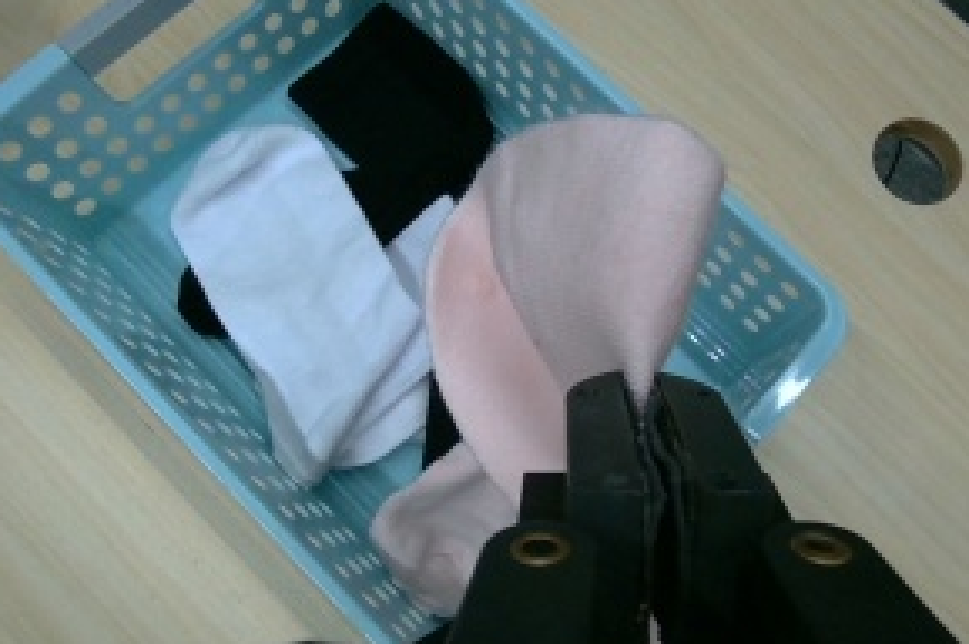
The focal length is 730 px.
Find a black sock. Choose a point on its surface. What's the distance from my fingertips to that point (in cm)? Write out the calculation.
Where the fingertips would meet: pixel (629, 444), depth ≈ 11.2 cm
Black sock: pixel (400, 102), depth ≈ 36.3 cm
Forward = object depth - fingertip depth = 36.3 - 11.2 = 25.1 cm
Right of the fingertips ≈ -9.4 cm
Down from the fingertips ≈ -15.3 cm
Distance = sqrt(forward^2 + right^2 + down^2) = sqrt(25.1^2 + (-9.4)^2 + (-15.3)^2) = 30.9 cm
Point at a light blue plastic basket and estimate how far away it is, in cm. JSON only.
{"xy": [28, 139], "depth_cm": 29.0}
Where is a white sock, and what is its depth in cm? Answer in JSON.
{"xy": [306, 296], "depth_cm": 33.1}
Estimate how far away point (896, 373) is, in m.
0.364
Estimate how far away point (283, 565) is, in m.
0.330
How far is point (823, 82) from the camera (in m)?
0.389
